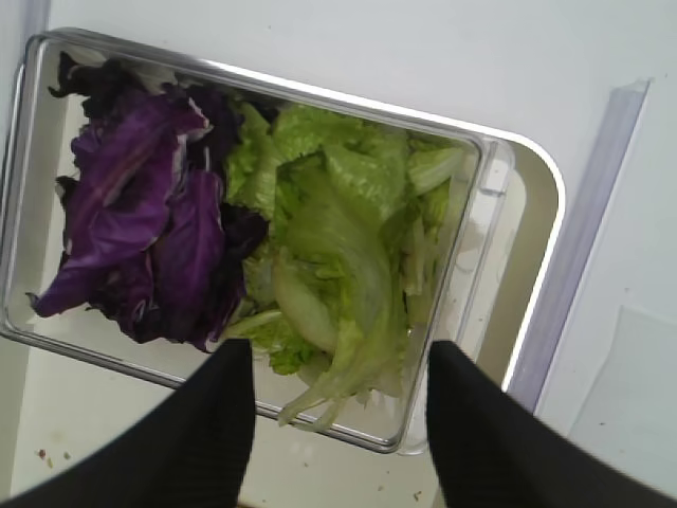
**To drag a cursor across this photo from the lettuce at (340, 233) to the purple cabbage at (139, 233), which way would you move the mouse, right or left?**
left

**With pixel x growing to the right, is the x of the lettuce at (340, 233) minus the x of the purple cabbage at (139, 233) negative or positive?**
positive

